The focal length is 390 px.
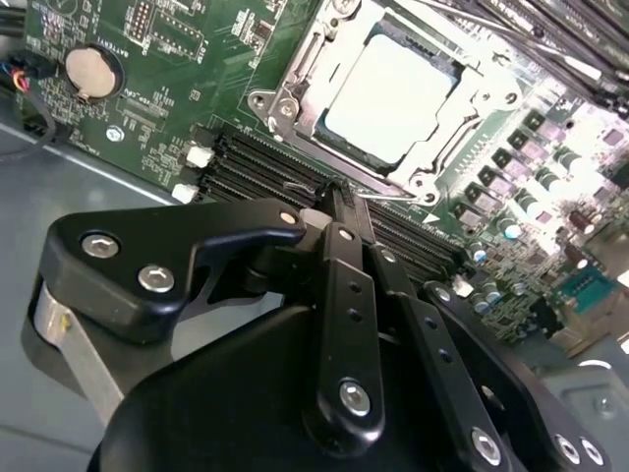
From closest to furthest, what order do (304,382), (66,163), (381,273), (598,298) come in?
(304,382), (381,273), (66,163), (598,298)

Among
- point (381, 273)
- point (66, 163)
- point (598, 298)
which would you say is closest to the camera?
point (381, 273)

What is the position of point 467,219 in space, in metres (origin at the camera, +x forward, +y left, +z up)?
(0.194, -0.077, 0.007)

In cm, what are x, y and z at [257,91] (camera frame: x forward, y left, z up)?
(16.9, 2.4, 6.1)

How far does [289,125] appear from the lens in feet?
0.571

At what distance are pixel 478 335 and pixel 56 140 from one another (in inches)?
7.45

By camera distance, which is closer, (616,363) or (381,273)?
(381,273)

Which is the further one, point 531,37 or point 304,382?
point 531,37

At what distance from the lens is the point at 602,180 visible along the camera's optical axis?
18.9 cm

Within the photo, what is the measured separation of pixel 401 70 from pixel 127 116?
123 millimetres

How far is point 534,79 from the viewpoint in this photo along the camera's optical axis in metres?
0.164

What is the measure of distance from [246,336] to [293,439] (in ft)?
0.072

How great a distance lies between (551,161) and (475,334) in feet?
0.395

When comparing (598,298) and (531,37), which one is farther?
(598,298)

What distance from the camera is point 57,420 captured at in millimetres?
259

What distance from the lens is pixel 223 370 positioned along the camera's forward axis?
0.067 metres

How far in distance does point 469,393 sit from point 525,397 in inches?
0.93

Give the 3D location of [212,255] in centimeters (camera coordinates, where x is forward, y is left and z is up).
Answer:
(9.4, 2.4, -0.5)

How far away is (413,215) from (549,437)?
0.435 feet

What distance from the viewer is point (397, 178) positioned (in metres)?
0.184

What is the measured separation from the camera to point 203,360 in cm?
6.7

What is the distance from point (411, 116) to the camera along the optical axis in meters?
0.167

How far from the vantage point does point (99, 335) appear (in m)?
0.071
